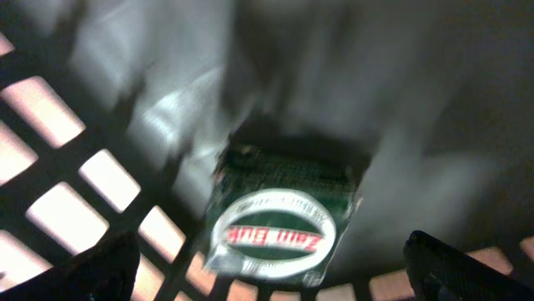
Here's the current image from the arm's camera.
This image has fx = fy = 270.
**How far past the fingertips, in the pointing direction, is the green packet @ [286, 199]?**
~19 millimetres.

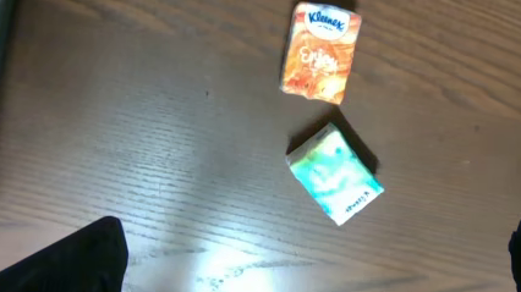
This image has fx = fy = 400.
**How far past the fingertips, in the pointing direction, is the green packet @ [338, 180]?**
~200 millimetres.

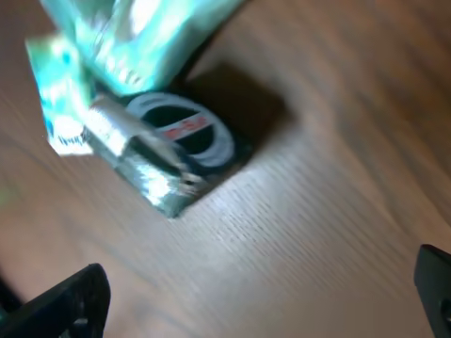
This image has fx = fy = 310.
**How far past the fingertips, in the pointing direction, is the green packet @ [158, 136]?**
~55 millimetres.

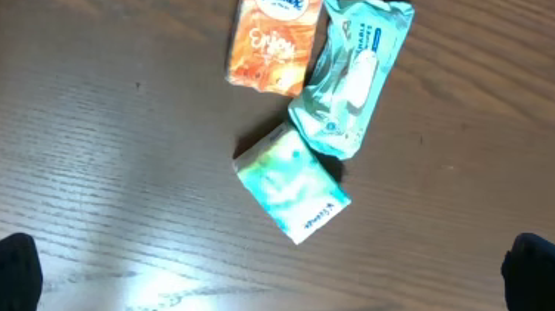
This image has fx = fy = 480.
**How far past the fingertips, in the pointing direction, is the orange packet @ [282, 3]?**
~234 millimetres.

